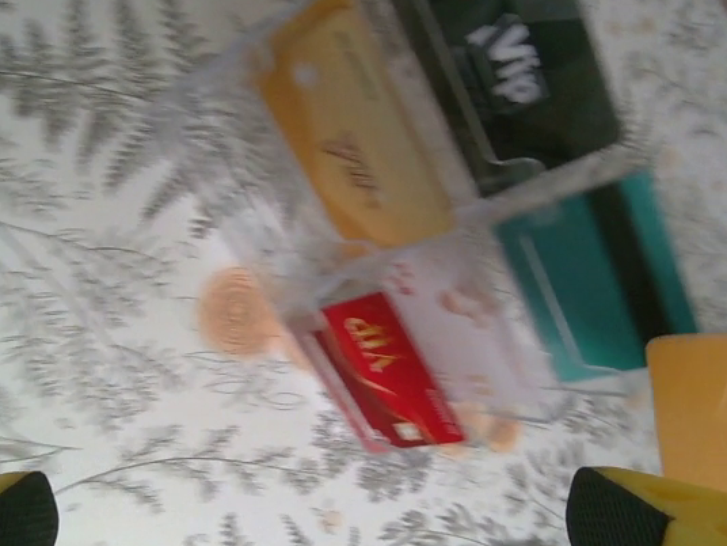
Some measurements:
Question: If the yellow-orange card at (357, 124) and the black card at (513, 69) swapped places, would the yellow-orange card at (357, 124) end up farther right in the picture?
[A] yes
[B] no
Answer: A

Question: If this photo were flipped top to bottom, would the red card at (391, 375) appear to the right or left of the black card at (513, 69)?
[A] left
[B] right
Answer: A

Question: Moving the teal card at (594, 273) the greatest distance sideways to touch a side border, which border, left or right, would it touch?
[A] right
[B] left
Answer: B

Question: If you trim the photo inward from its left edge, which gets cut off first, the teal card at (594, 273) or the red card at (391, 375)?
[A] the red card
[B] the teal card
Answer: A

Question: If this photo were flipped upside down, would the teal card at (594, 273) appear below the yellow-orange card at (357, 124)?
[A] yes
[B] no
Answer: B

